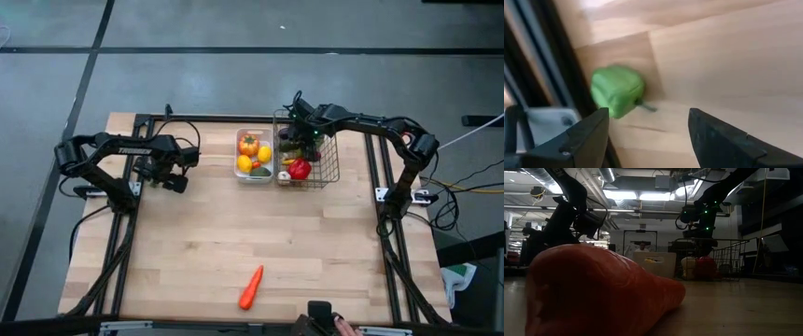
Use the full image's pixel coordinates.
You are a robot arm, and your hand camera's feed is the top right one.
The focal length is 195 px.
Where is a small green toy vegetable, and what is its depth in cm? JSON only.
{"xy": [618, 91], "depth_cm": 13.1}
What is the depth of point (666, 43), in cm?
12.3
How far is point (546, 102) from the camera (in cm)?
19.6
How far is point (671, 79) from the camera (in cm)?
13.4
